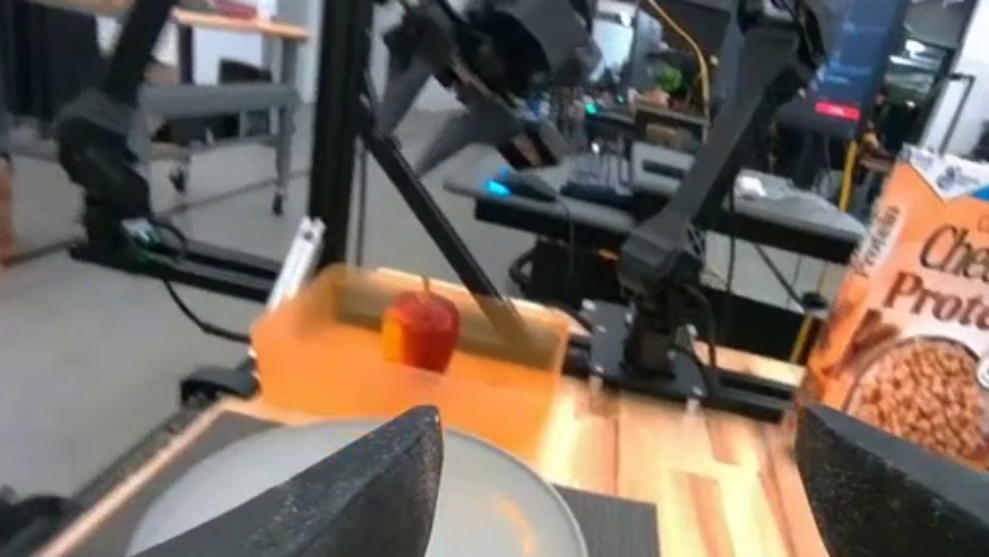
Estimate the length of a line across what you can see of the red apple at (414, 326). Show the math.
Actual size ≈ 6.8 cm
Opposite edges: (382, 319), (456, 337)
Size in pixels = sqrt((456 - 382)^2 + (337 - 319)^2) = 76 px
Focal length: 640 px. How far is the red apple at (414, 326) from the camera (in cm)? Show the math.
Distance from the camera = focal length * actual size / size in pixels = 640 * 6.8 / 76 = 57.3 cm
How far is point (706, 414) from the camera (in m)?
0.69
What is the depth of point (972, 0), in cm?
446.6
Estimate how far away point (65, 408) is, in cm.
174.7
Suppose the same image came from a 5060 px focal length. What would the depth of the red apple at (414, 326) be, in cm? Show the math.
Distance from the camera = focal length * actual size / size in pixels = 5060 * 6.8 / 76 = 452.7 cm
